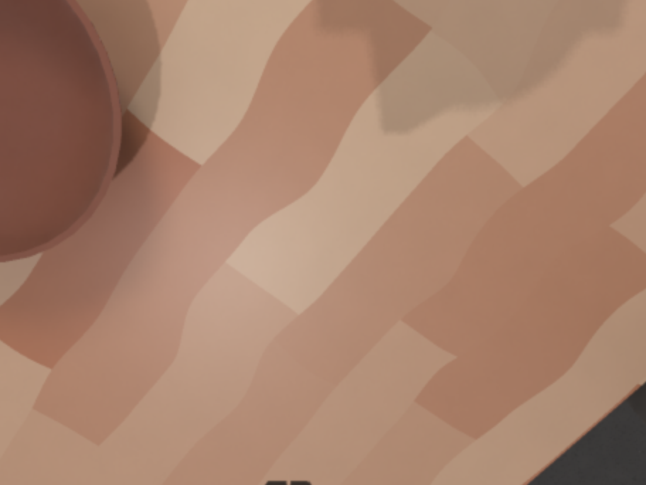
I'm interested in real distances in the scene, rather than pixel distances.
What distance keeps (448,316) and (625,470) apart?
3.607 ft

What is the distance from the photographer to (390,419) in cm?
30.7

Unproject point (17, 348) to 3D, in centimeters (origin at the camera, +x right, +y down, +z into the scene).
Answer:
(-16.8, 5.8, 29.5)

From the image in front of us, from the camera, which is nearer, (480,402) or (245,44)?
(245,44)

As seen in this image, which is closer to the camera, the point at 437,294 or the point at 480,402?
the point at 437,294

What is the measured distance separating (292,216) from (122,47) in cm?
10.9

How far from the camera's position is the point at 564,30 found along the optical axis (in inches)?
9.24

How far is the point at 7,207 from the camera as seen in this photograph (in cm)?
25.3

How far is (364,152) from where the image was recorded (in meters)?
0.255

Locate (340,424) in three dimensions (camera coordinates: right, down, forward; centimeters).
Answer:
(1.0, 10.6, 30.9)

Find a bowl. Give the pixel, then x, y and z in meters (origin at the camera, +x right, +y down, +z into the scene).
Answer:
[34, 115], at (-0.133, -0.059, 0.247)

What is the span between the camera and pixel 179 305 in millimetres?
284

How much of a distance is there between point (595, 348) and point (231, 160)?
219 millimetres

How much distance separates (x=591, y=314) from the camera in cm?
28.3

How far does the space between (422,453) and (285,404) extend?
0.287 feet

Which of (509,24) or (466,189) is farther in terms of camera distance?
(466,189)

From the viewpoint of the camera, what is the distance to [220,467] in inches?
12.64

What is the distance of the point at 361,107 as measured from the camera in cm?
24.7
